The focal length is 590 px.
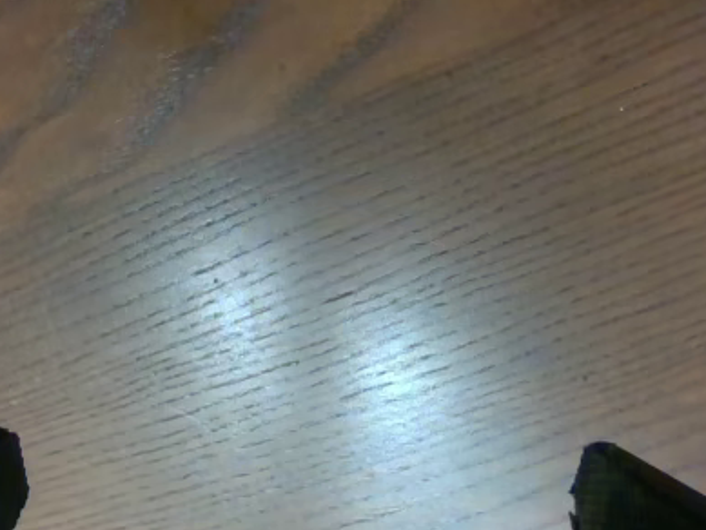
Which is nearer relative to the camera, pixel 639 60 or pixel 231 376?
pixel 639 60

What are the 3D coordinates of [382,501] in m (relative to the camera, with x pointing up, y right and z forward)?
(-0.083, 0.010, 0.207)

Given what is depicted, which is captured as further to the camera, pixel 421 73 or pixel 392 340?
pixel 392 340

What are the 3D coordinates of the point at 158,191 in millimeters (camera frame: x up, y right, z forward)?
(20, -52, 154)

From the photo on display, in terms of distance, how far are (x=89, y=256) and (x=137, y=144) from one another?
0.125 feet

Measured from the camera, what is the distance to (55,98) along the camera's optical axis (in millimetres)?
142

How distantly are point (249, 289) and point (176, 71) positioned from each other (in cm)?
6.2

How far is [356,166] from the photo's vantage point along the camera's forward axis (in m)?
0.151

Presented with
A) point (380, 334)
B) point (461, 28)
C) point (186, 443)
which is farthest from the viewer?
point (186, 443)

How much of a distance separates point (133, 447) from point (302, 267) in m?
0.094

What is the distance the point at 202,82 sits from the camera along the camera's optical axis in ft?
0.461

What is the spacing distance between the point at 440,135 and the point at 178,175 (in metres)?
0.068

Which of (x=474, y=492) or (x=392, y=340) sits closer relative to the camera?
(x=392, y=340)

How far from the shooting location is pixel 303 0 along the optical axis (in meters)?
0.132

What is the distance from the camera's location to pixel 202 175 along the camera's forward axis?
152 mm

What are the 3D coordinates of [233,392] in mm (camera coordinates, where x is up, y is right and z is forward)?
(-41, -39, 185)

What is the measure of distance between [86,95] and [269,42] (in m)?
0.048

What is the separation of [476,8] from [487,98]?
21 mm

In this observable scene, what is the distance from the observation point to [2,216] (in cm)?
15.7

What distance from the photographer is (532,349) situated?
6.94 inches

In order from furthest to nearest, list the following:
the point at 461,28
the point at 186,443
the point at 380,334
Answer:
the point at 186,443, the point at 380,334, the point at 461,28

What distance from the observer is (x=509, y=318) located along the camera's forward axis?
17.1 cm

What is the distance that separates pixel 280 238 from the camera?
0.526 ft
